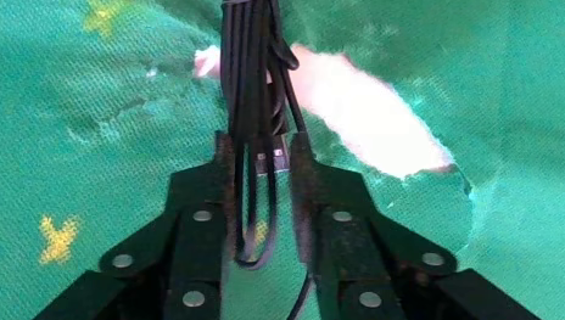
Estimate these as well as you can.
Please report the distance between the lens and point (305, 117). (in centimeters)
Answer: I'd say 19.6 centimeters.
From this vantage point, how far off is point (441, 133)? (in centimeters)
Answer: The camera is 21.7 centimeters from point (441, 133).
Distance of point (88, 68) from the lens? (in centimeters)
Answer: The camera is 16.6 centimeters from point (88, 68).
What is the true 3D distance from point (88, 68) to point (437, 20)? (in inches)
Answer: Looks like 5.4 inches.
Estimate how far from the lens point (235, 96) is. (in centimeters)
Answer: I'd say 17.1 centimeters.
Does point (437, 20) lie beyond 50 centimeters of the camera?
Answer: No
